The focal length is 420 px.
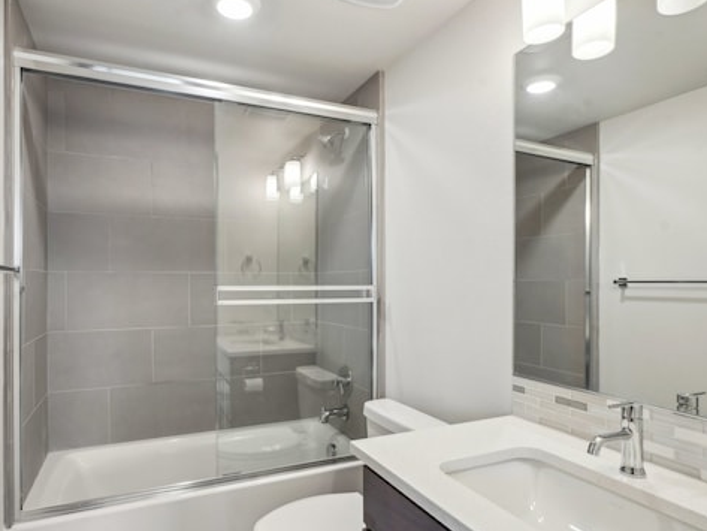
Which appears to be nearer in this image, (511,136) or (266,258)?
(511,136)

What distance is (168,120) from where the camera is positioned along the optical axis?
8.15ft

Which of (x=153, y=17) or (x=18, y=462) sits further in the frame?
(x=153, y=17)

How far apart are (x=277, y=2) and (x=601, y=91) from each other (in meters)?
1.22

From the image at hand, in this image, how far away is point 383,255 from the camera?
7.39ft

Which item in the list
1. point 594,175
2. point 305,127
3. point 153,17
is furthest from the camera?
point 305,127

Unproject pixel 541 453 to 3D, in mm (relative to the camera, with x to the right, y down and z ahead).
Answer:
(505, 513, 1168)

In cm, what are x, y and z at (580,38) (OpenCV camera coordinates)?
(68, -68, 135)

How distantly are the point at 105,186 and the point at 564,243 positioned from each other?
91.1 inches

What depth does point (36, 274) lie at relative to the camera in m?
1.91

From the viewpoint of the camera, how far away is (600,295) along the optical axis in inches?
51.5

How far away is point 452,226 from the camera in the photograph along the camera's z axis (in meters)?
1.80

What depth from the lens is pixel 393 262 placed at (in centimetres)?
218

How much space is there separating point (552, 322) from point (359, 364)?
1.05 metres

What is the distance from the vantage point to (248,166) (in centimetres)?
194

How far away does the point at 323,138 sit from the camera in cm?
216

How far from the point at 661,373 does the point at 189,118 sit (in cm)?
257

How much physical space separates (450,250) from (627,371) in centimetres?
77

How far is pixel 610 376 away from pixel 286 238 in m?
1.38

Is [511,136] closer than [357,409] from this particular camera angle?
Yes

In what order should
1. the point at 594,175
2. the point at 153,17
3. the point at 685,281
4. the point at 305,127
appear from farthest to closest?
the point at 305,127
the point at 153,17
the point at 594,175
the point at 685,281

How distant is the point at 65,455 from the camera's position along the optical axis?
2.08 metres

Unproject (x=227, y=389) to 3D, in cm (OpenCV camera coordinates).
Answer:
(-59, 58, 190)
